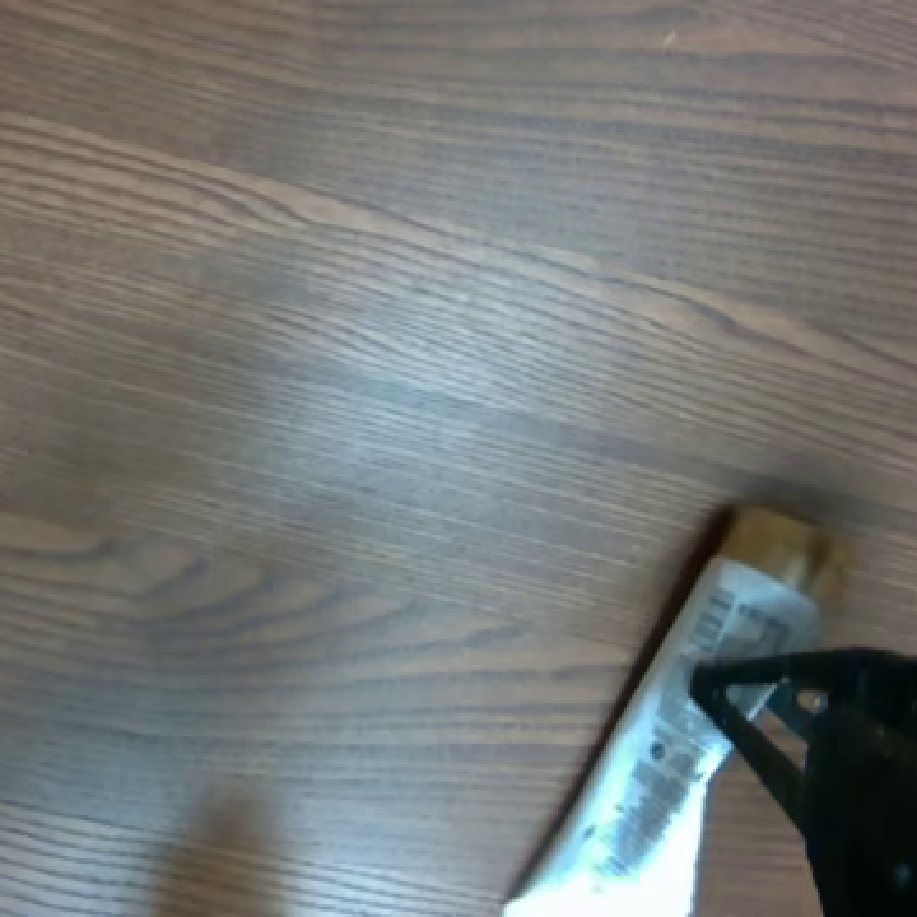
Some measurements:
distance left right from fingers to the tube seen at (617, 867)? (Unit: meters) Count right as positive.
0.114
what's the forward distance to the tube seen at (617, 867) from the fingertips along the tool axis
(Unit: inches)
6.8
